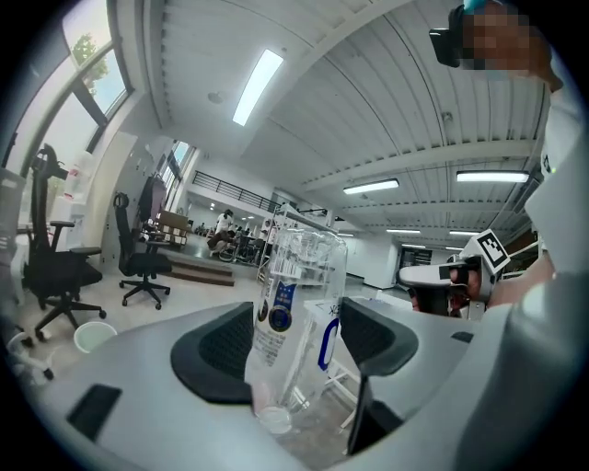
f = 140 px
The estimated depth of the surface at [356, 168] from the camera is 257.6 centimeters.
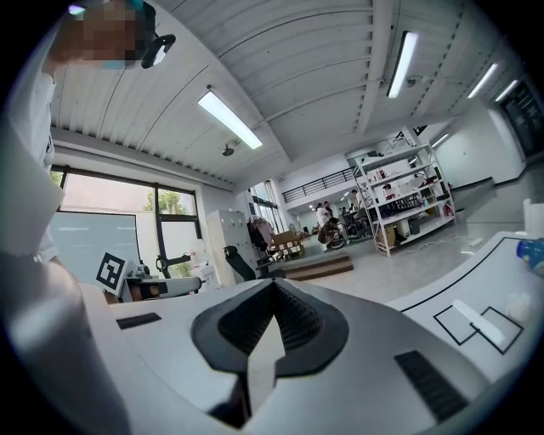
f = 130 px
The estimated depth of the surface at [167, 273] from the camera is 108.6 centimeters.
